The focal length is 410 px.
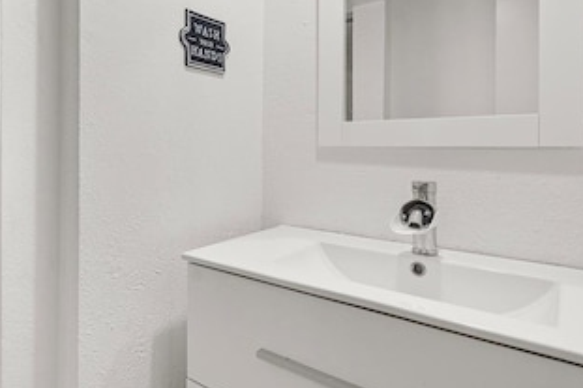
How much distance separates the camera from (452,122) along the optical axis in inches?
45.0

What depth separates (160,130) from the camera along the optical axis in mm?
962

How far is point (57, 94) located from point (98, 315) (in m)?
0.50

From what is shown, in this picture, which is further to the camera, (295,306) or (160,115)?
(160,115)

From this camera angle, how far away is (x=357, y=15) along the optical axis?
122 centimetres

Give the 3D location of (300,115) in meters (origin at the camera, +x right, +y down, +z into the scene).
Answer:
(0.01, -0.25, 1.32)

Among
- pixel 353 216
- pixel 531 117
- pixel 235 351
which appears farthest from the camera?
pixel 353 216

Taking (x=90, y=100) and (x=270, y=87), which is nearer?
(x=90, y=100)

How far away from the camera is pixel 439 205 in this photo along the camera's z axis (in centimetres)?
119

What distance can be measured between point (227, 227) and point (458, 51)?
29.8 inches

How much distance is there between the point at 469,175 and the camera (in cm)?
116

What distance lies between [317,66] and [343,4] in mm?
183

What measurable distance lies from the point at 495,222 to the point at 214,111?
727 mm

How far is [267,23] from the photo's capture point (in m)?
1.34

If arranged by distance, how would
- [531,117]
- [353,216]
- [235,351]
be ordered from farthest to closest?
1. [353,216]
2. [531,117]
3. [235,351]

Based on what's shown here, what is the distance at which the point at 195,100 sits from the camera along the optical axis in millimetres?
1072

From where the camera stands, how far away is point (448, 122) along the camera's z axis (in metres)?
1.15

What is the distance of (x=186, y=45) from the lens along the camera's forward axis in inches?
40.0

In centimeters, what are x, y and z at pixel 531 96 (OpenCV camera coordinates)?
(49, -23, 108)

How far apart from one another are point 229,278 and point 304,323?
170mm

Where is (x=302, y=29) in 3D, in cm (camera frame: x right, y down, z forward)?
(2, -52, 129)

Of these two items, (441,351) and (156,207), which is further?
(156,207)

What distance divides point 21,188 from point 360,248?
82cm
